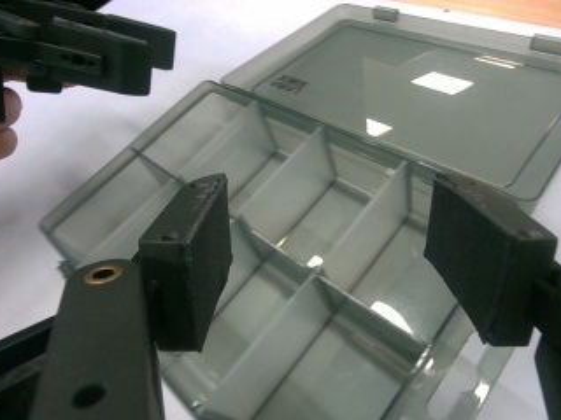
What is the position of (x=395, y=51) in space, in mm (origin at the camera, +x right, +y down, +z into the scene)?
(84, -116, 274)

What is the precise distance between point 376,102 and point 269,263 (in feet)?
0.43

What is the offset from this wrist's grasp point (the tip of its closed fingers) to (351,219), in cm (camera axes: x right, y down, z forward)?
(2.3, -0.1, 9.3)

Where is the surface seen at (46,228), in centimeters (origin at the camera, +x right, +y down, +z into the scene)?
(-12.4, 1.0, 20.9)

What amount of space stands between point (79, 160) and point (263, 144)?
16.5 centimetres

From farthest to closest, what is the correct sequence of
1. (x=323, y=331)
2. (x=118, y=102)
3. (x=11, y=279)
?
(x=118, y=102) > (x=11, y=279) > (x=323, y=331)

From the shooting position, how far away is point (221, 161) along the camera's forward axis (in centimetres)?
22.0

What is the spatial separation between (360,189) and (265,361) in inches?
4.23

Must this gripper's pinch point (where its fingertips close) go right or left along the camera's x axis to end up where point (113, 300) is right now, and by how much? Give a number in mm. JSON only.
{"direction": "left", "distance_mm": 44}

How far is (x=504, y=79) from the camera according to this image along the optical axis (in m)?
0.23

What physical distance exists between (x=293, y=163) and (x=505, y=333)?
13.1cm

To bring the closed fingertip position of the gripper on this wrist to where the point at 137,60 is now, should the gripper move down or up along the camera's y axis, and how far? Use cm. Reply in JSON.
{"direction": "up", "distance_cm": 7.3}

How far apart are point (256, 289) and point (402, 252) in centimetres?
7.5

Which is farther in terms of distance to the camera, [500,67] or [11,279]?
[11,279]

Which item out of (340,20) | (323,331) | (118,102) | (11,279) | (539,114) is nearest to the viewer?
(323,331)

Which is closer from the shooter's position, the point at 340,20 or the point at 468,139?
the point at 468,139

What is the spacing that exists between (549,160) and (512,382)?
115 millimetres

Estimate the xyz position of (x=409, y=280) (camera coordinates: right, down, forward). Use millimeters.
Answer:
(60, 33, 175)

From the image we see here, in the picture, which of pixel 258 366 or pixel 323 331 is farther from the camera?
pixel 323 331

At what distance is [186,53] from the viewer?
36.1 centimetres

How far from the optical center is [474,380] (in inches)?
4.59

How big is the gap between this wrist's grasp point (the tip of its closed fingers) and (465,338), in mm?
60

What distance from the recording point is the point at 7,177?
32.5 centimetres

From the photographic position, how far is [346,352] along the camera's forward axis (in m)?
0.17

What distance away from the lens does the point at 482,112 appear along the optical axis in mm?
219

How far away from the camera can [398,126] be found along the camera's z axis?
232mm

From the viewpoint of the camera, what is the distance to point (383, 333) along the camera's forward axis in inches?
5.90
